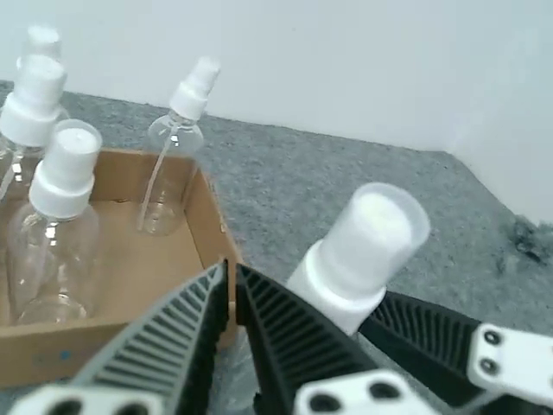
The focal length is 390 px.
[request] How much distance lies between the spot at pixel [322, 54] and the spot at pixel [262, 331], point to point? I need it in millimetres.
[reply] 555 millimetres.
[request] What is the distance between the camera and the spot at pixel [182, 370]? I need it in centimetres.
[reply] 8 centimetres.
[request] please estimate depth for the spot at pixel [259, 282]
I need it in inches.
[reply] 5 inches.
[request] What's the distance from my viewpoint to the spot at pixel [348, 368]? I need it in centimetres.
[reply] 8 centimetres.
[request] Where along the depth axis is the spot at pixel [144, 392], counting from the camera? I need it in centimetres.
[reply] 7 centimetres.
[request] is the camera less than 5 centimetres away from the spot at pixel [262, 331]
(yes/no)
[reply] No.
